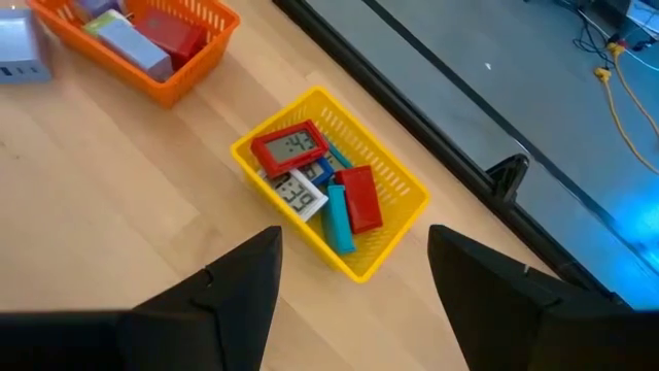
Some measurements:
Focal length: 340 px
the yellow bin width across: 153 mm.
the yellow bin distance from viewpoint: 297 mm.
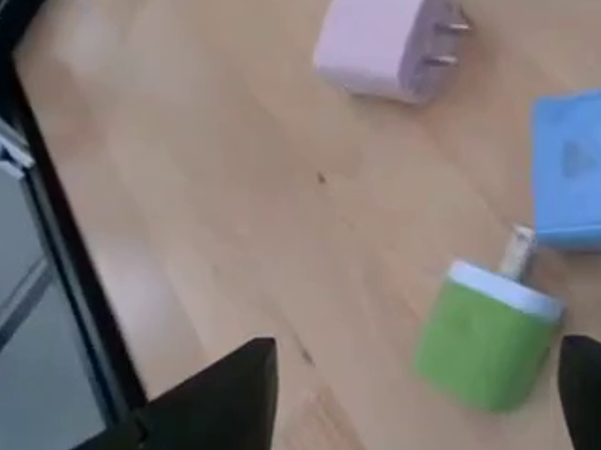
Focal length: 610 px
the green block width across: 38 mm.
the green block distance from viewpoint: 178 mm.
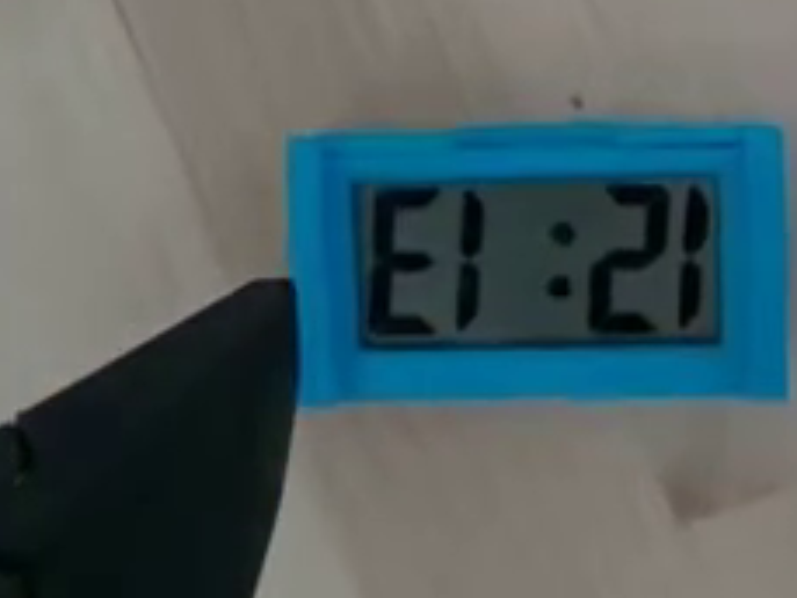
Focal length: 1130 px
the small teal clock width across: 35 mm.
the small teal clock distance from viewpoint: 145 mm.
